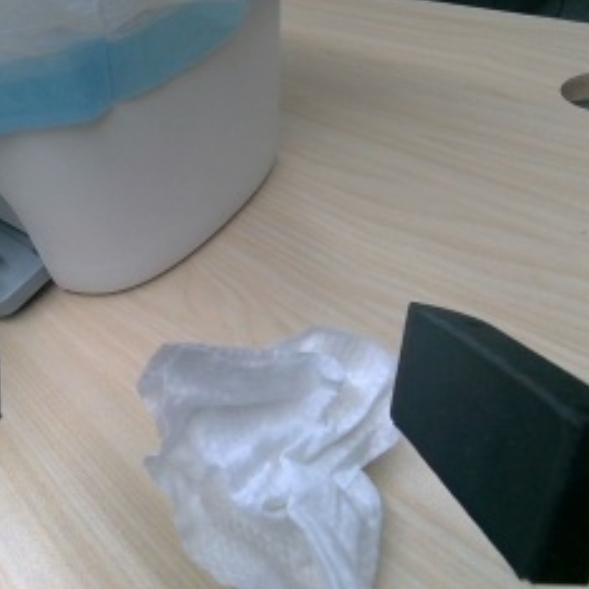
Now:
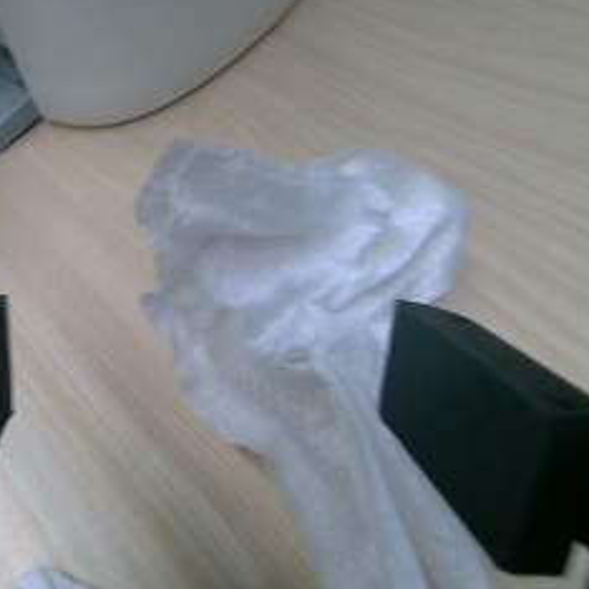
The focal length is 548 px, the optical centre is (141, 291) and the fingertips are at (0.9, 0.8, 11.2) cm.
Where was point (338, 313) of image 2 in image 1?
[309, 464]
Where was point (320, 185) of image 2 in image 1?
[284, 361]
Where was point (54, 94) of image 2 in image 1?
[68, 269]
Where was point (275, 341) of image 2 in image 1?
[255, 493]
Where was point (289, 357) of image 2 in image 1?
[268, 507]
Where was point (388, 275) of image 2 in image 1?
[349, 430]
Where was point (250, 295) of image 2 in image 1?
[233, 454]
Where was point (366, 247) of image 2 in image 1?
[328, 407]
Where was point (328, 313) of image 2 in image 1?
[299, 465]
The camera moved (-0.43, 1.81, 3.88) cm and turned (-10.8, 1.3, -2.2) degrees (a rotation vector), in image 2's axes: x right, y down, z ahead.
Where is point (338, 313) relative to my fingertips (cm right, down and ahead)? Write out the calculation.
Same point in image 1: (309, 464)
Lens distortion: small
With the camera's turn undone = (309, 464) rotated by (10.8, -1.3, 2.2) degrees = (284, 361)
Parallax in x = 284 - 338 = -54 px
Pixels from centre = 284 - 141 = 143 px
Depth = (focal length * move right - pixels from centre * move ahead) / parallax = (548 * (-0.43) - 143 * 3.88) / (-54) = (-235.64 - 554.84) / (-54) = -790.48 / (-54) = 14.6 cm
Right of the camera = (x - centre x) * depth / focal length = (338 - 141) * 14.6 / 548 = 5.2 cm
Down from the camera = (y - centre y) * depth / focal length = (313 - 291) * 14.6 / 548 = 0.6 cm
From the fingertips = (right, down, depth) - fingertips = (5.2, 0.6, 14.6) - (0.9, 0.8, 11.2) = (4.3, -0.2, 3.4) cm
Between the fingers? no
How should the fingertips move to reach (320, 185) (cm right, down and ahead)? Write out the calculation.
Same point in image 1: (284, 361)
Lens distortion: small
With the camera's turn undone = (284, 361) rotated by (10.8, -1.3, 2.2) degrees = (269, 262)
Parallax in y = 262 - 185 = 77 px
Pixels from centre = 262 - 291 = -29 px
Depth = (focal length * move down - pixels from centre * move ahead) / parallax = (548 * 1.81 - (-29) * 3.88) / 77 = (991.88 - (-112.52)) / 77 = 1104.4 / 77 = 14.3 cm
Right of the camera = (x - centre x) * depth / focal length = (320 - 141) * 14.3 / 548 = 4.7 cm
Down from the camera = (y - centre y) * depth / focal length = (185 - 291) * 14.3 / 548 = -2.8 cm
From the fingertips = (right, down, depth) - fingertips = (4.7, -2.8, 14.3) - (0.9, 0.8, 11.2) = (3.8, -3.6, 3.1) cm
Between the fingers? no
